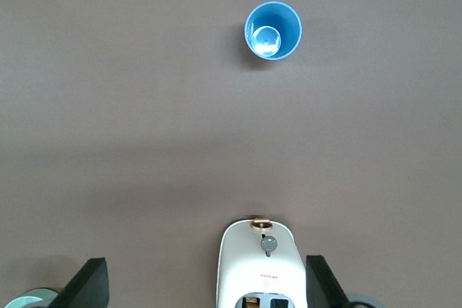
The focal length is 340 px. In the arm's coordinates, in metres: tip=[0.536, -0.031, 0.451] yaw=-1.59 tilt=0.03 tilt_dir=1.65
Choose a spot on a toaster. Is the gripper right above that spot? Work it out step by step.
Toaster: pixel (260, 294)
Going straight down, the gripper lands at: (229, 142)
Error right in the image ≈ 0.045 m
Error up in the image ≈ -0.203 m
Image right, in the arm's axes = (cos(yaw), sin(yaw)) = (cos(-1.59), sin(-1.59)) = (-0.019, -1.000)
Image up, in the arm's axes = (-sin(yaw), cos(yaw)) = (1.000, -0.019)
Move = error right × image right + error up × image up = 0.045 × (-0.019, -1.000) + (-0.203) × (1.000, -0.019) = (-0.204, -0.041) m
Goal = tip + move = (0.536, -0.031) + (-0.204, -0.041) = (0.332, -0.072) m
Distance to move = √((-0.204)² + (-0.041)²) = 0.208 m
Lined up (within 0.02 m)? 0.208 ≥ 0.02, so no
